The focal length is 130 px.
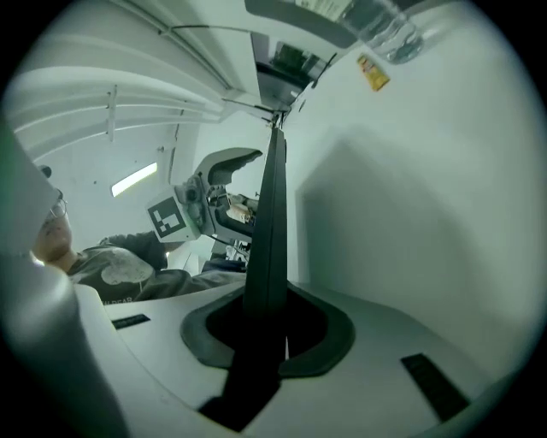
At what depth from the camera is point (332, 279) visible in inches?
4.60

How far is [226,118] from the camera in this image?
79.45 inches

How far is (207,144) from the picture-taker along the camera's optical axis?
7.139 feet

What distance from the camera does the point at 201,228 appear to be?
20.4 centimetres

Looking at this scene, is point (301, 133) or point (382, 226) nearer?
point (382, 226)

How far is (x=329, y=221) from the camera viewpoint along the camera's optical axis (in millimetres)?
149

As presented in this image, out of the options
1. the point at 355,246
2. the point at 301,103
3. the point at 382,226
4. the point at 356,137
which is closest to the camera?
the point at 382,226

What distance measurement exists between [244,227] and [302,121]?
43.9cm

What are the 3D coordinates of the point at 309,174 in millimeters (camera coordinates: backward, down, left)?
(-242, -83, -71)

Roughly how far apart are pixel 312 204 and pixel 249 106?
2.978 ft

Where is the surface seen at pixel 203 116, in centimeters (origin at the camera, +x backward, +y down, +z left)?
(-178.7, -178.1, 124.1)

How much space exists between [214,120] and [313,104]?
2508 millimetres

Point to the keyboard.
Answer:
[272, 223]

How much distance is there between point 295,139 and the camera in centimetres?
43.7

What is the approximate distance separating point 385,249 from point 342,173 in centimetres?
10.6

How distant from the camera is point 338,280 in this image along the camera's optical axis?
4.29 inches

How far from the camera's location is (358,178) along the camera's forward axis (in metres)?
0.118

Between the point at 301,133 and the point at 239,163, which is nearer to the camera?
the point at 239,163
